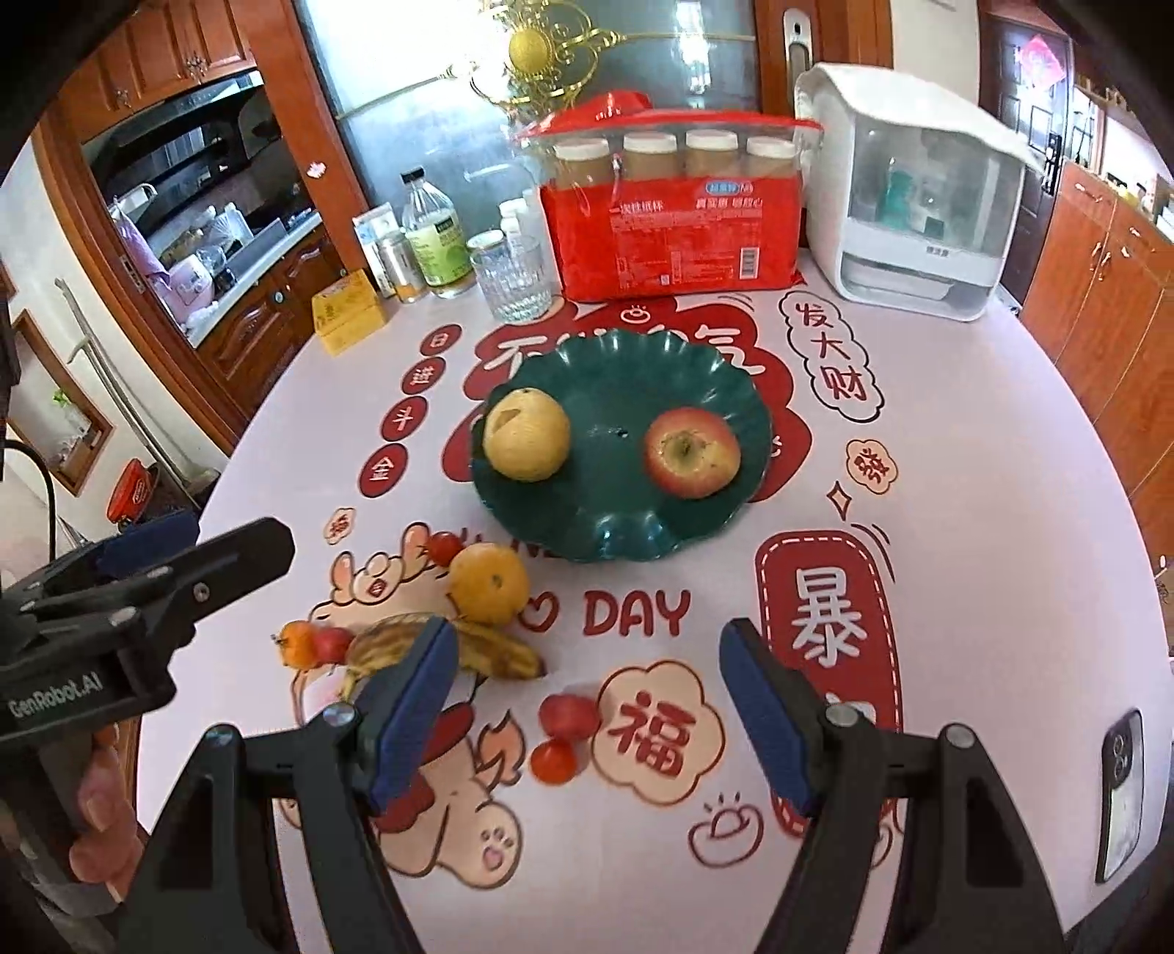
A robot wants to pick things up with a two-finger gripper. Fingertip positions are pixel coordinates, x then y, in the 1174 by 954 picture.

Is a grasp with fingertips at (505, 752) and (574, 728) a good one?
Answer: No

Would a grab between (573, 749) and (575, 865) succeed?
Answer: No

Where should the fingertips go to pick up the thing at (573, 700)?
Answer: [[508, 738], [632, 741]]

